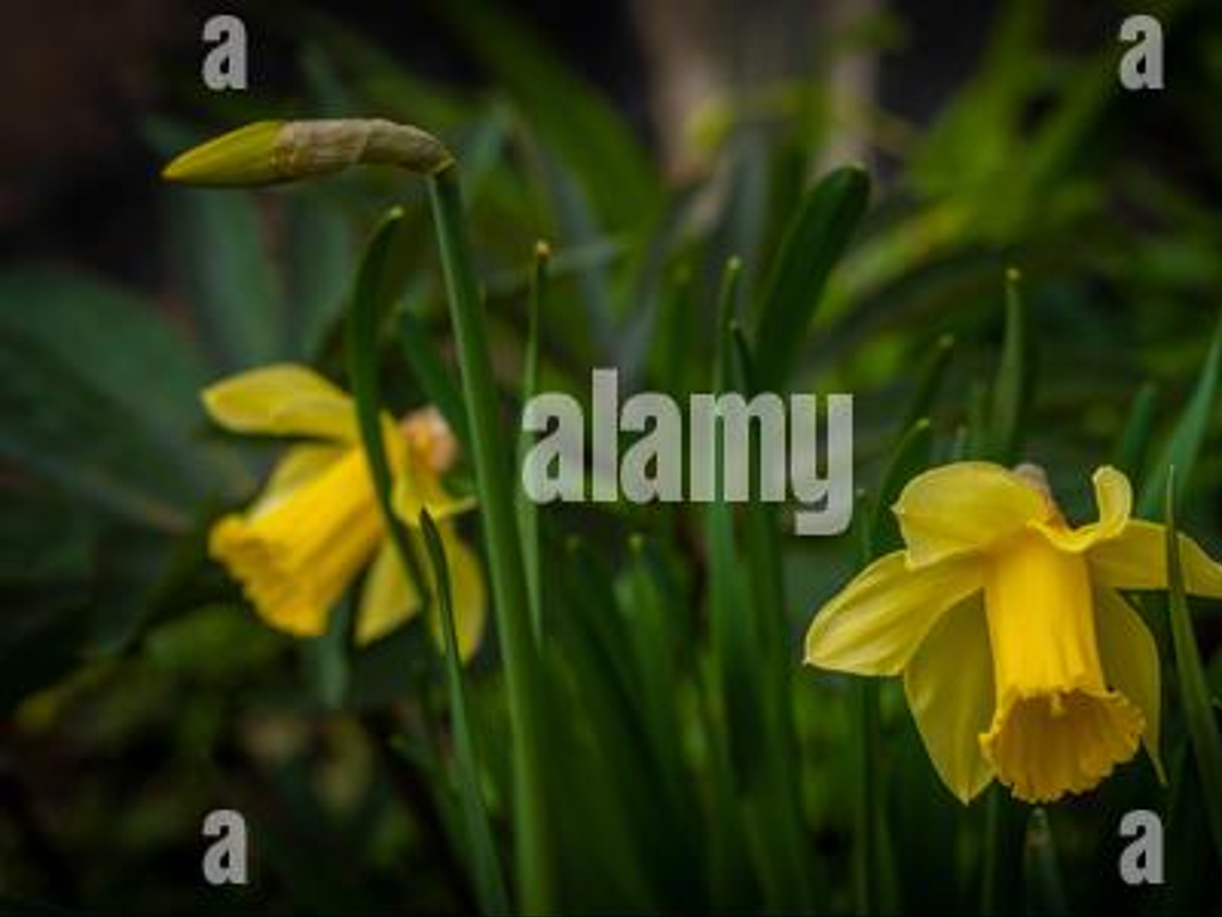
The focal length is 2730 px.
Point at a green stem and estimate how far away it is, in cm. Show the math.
Location: (496, 542)
Edge pixels: (447, 169), (551, 909)
Size in pixels = √((551 - 447)² + (909 - 169)²) = 747 px
Physical size ≈ 12.8 cm
Depth = focal length × physical size / size in pixels = 2730 × 12.8 / 747 = 46.8 cm
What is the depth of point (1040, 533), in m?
0.443
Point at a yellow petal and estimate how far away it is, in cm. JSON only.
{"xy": [1196, 570], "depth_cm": 44.9}
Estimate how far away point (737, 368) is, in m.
0.491
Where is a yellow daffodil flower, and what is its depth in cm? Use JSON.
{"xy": [1021, 628], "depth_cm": 43.9}
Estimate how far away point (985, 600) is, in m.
0.454
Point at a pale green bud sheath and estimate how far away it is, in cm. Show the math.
Location: (307, 151)
Edge pixels: (163, 169), (438, 142)
Size in pixels = √((438 - 163)² + (169 - 142)²) = 276 px
Physical size ≈ 4.4 cm
Depth = focal length × physical size / size in pixels = 2730 × 4.4 / 276 = 43.5 cm
